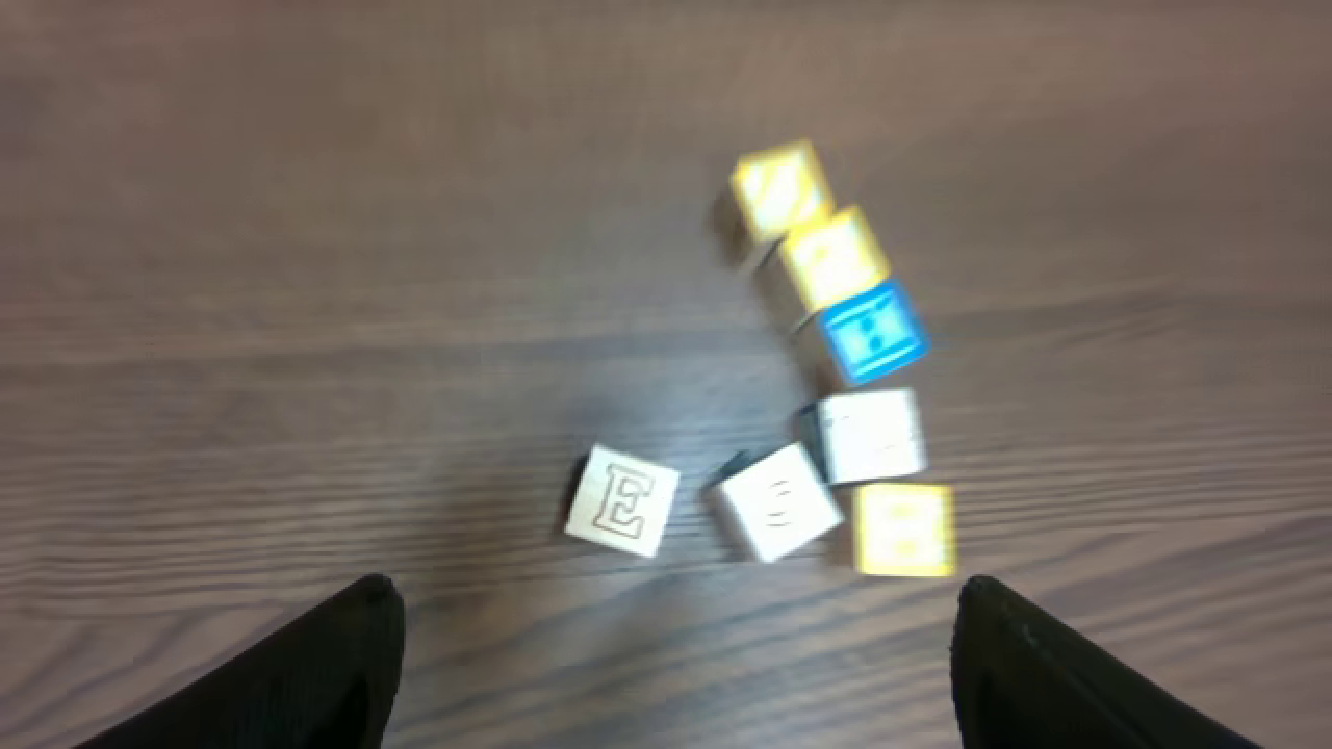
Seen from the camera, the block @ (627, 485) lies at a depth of 0.22 m.
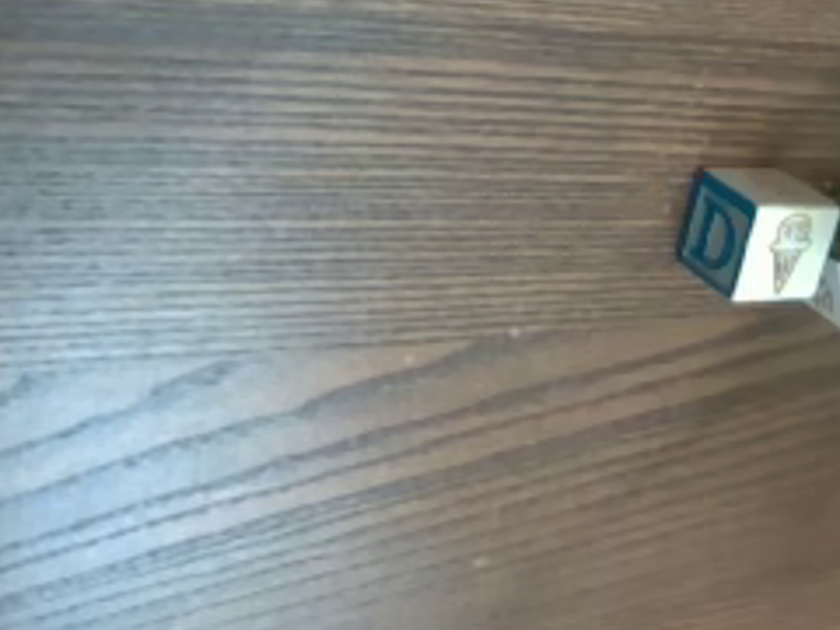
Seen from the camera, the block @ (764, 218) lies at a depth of 0.31 m.
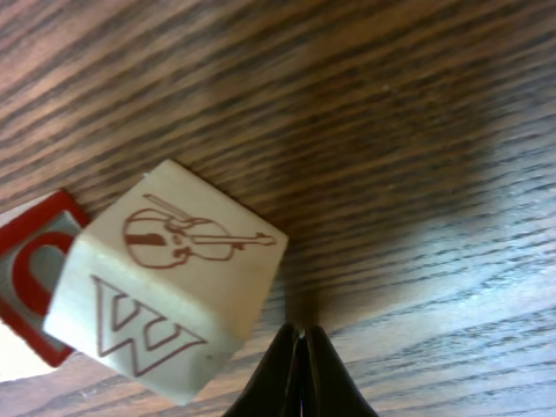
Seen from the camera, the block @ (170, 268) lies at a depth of 0.06 m.
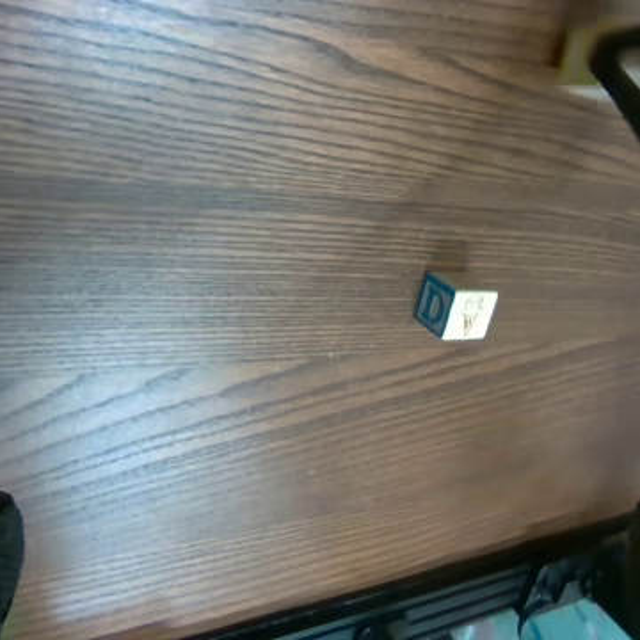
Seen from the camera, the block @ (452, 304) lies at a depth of 0.31 m.
